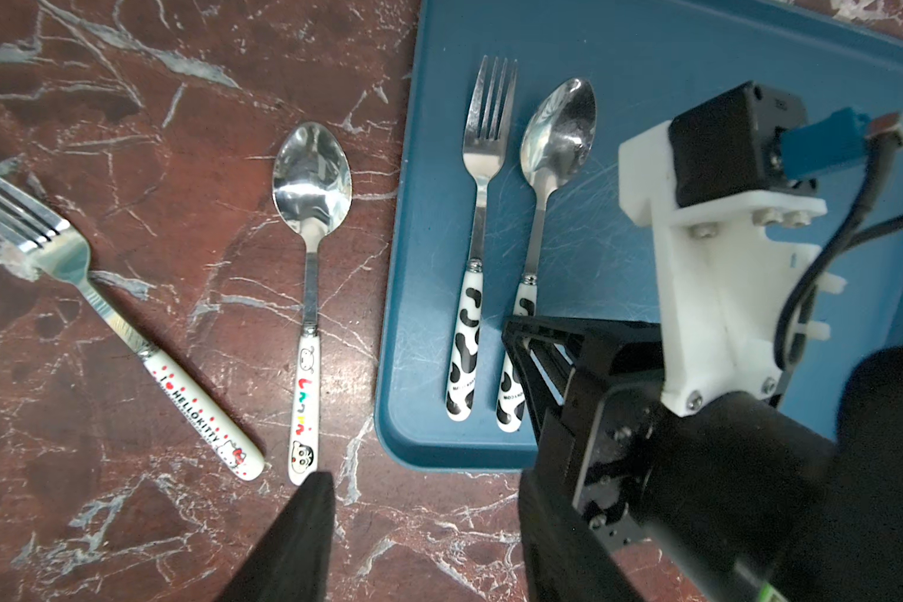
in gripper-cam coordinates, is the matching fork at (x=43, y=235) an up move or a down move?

up

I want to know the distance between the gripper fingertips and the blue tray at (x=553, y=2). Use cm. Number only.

21.6

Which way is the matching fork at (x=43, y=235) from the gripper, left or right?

left

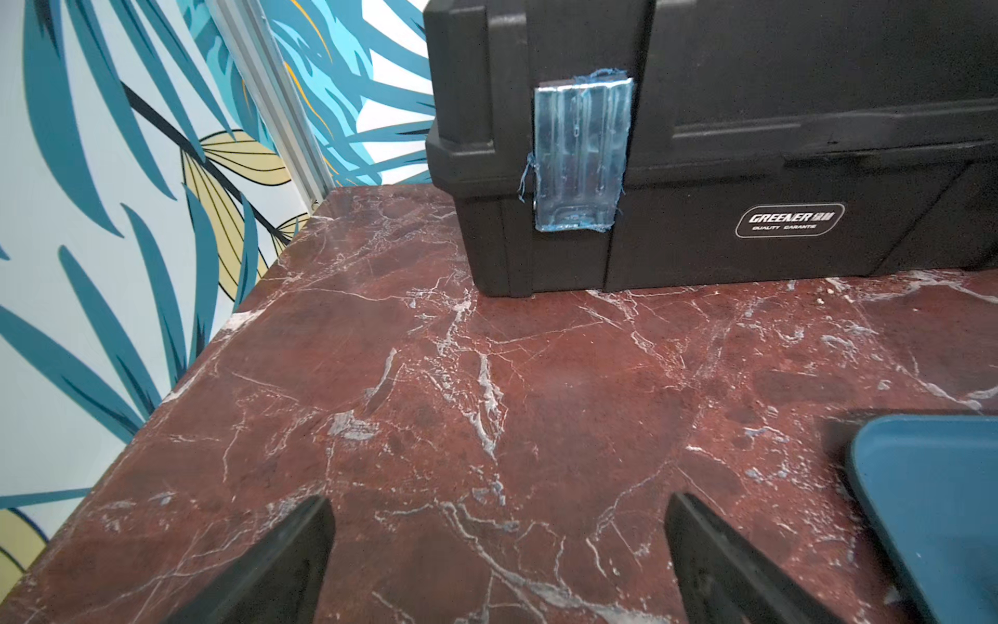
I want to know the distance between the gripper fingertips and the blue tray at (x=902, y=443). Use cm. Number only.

21.3

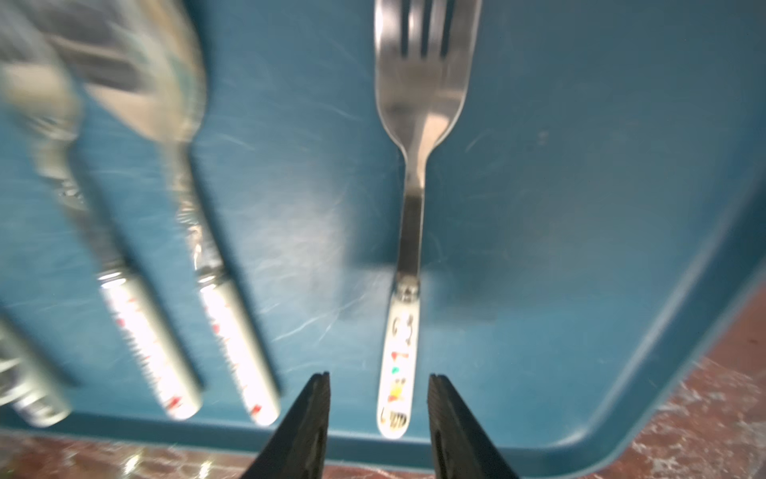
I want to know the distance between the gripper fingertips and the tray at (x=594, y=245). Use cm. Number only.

8.7

